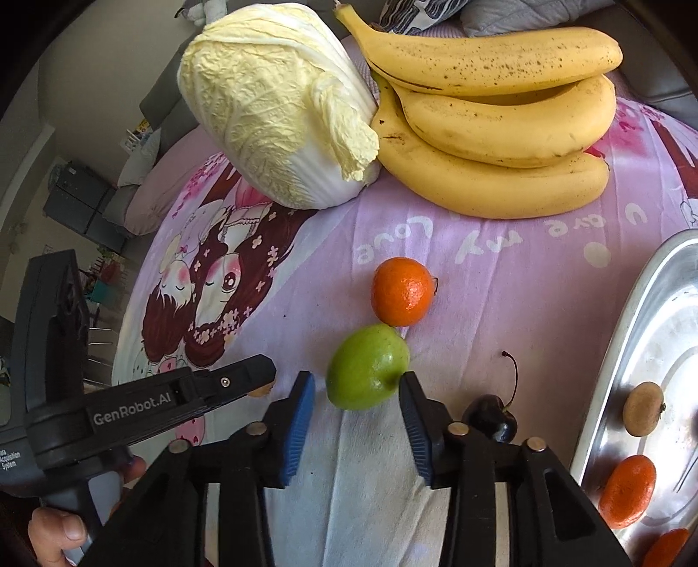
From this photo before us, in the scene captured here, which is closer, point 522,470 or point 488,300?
point 522,470

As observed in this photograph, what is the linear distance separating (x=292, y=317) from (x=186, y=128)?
160.4 cm

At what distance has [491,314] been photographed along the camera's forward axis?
0.430 ft

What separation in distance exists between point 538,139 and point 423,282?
0.104 m

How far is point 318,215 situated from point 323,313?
0.305ft

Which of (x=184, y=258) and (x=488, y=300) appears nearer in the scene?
(x=488, y=300)

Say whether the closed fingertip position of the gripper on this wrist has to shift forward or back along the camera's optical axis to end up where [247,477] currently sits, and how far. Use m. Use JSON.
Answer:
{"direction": "back", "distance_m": 0.073}

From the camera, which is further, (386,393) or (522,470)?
(386,393)

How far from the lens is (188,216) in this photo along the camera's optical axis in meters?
0.360

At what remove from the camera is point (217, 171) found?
0.386 meters

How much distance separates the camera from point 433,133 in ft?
0.390

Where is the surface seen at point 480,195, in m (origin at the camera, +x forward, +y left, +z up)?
(0.135, -0.075, 0.066)

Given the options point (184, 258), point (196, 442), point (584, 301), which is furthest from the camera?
point (184, 258)

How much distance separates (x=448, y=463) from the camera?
0.068 m

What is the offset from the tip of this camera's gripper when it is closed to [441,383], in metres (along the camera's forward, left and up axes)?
(0.005, -0.046, -0.004)

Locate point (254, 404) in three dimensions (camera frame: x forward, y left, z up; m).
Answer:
(0.186, 0.077, -0.075)

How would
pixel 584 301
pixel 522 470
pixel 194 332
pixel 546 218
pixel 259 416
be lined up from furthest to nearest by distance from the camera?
1. pixel 194 332
2. pixel 259 416
3. pixel 546 218
4. pixel 584 301
5. pixel 522 470

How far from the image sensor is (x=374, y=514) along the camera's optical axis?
121mm

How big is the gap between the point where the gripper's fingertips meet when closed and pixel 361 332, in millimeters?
25

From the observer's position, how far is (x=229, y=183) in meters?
0.334

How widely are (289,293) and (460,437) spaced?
16.3 centimetres

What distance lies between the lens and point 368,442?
14.1 centimetres

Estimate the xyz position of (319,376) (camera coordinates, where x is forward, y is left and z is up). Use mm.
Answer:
(168, 22, -44)

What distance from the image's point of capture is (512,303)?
0.416 feet

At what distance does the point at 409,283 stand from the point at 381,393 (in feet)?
0.185

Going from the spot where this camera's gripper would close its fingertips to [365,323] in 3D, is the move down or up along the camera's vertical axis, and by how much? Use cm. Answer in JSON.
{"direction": "up", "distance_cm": 2.6}

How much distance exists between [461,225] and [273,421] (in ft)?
0.498
